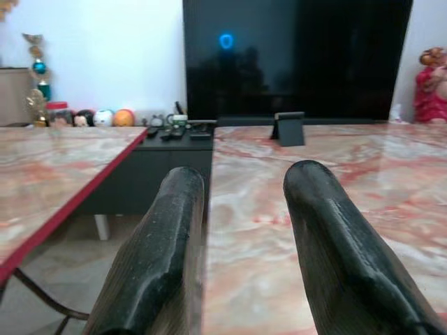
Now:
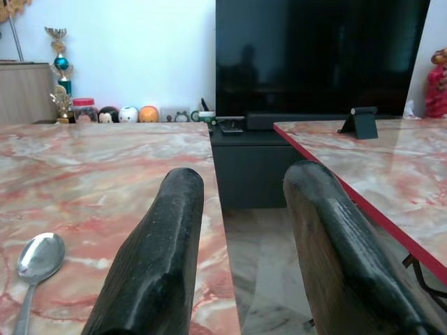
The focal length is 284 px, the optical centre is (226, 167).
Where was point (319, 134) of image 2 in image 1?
[246, 140]
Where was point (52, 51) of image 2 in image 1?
[31, 56]
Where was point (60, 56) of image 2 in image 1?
[38, 61]
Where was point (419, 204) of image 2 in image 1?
[260, 222]
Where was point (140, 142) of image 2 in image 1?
[55, 147]
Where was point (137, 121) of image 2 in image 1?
[112, 124]
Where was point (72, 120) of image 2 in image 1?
[47, 123]
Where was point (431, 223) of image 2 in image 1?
[247, 246]
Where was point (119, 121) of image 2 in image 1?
[93, 124]
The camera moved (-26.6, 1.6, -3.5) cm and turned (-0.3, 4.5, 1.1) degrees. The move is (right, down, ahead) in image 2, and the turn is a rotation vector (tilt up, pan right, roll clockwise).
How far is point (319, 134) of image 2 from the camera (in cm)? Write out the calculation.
Same point in image 1: (246, 140)
Lens distortion: small
Corrected for the turn = (246, 140) rotated by (0.3, -4.5, -1.1) degrees = (223, 138)
Disparity in x = 223 - 319 = -96 px
Pixels from centre = 223 - 226 = -3 px
Depth = (focal length * move right - pixels from centre * move ahead) / disparity = (284 * (-26.6) - (-3) * (-3.5)) / (-96) = (-7554.4 - 10.5) / (-96) = -7564.9 / (-96) = 78.8 cm
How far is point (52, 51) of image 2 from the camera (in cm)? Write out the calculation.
Same point in image 1: (31, 56)
Lens distortion: small
Corrected for the turn = (31, 56) rotated by (0.3, -4.5, -1.1) degrees = (-7, 52)
Disparity in x = -7 - 52 = -59 px
Pixels from centre = -7 - 226 = -233 px
Depth = (focal length * move right - pixels from centre * move ahead) / disparity = (284 * (-26.6) - (-233) * (-3.5)) / (-59) = (-7554.4 - 815.5) / (-59) = -8369.9 / (-59) = 141.9 cm
